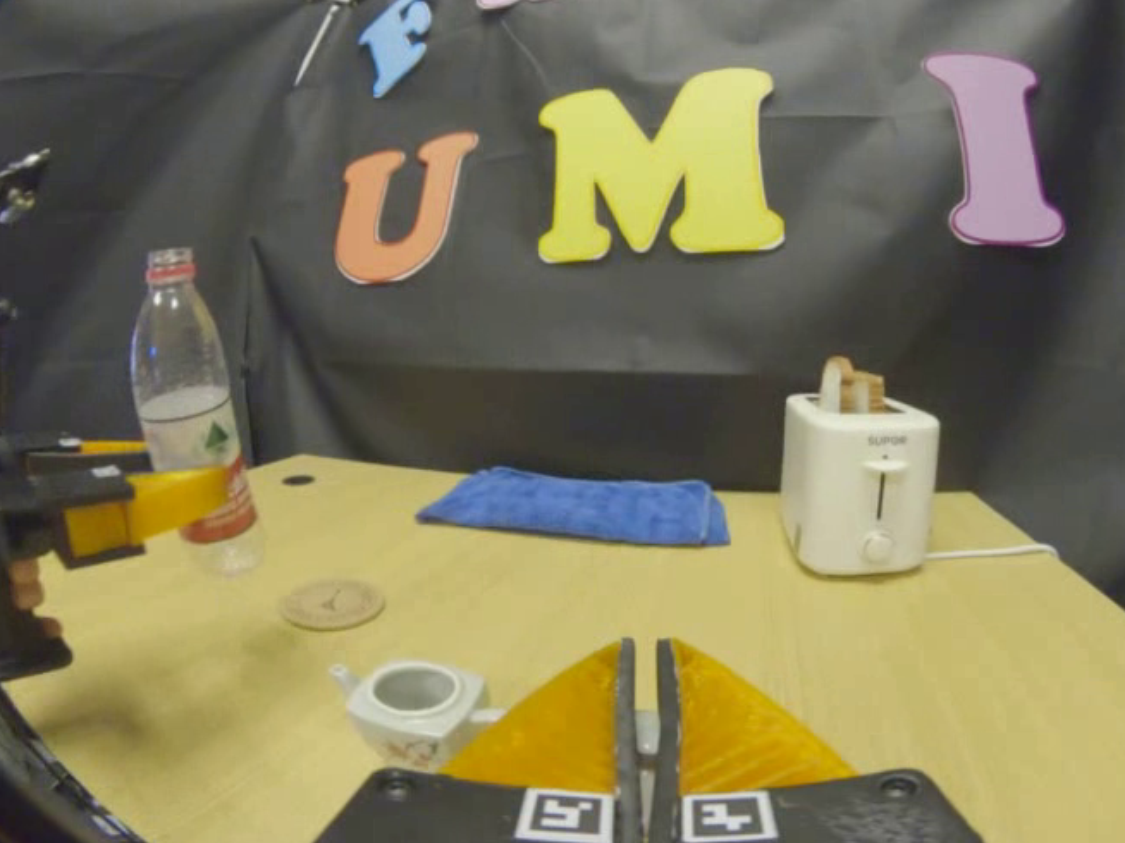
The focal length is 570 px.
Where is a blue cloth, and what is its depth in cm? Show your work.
Position in the image: (628, 511)
Opposite edges: (444, 496), (725, 516)
Size in pixels = sqrt((725 - 444)**2 + (516 - 496)**2) = 282 px
Actual size ~ 35.8 cm
Distance = focal length * actual size / size in pixels = 570 * 35.8 / 282 = 72.4 cm
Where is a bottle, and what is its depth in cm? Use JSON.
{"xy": [178, 365], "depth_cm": 23.0}
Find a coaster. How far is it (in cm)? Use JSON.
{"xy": [331, 606], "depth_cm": 41.2}
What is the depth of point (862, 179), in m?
0.61
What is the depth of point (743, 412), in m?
0.75
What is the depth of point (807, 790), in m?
0.07
